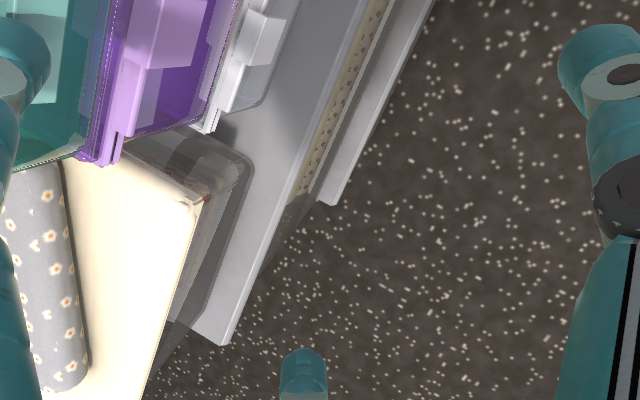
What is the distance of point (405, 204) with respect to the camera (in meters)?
1.082

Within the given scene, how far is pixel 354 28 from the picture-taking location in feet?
1.178

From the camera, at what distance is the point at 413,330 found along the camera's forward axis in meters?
1.180

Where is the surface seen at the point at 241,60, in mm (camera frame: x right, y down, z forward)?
(-50, -88, 290)

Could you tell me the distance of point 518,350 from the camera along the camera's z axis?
1103mm

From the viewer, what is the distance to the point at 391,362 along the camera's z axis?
1233 mm

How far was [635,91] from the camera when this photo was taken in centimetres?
8.6

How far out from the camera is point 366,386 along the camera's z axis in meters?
1.285

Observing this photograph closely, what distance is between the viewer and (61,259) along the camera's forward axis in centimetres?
29.6

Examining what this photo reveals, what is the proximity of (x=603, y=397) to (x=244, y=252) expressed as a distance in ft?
1.384

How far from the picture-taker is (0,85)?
8.7 cm

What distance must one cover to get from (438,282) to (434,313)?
88 millimetres

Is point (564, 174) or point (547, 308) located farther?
point (547, 308)

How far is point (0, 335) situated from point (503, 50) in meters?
1.001

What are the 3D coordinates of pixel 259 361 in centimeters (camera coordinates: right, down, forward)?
(-18.4, 49.0, 138.8)

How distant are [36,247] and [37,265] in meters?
0.012

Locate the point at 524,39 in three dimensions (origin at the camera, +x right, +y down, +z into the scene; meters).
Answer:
(0.401, -0.315, 0.897)

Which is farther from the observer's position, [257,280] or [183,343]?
[183,343]

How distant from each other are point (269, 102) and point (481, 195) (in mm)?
742

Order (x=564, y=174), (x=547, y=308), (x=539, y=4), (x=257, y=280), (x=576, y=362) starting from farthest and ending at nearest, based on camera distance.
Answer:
(x=257, y=280)
(x=547, y=308)
(x=564, y=174)
(x=539, y=4)
(x=576, y=362)

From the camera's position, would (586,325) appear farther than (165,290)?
No

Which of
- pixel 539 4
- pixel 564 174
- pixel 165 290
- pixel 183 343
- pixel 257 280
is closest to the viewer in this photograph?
pixel 165 290

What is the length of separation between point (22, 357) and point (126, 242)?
0.252m
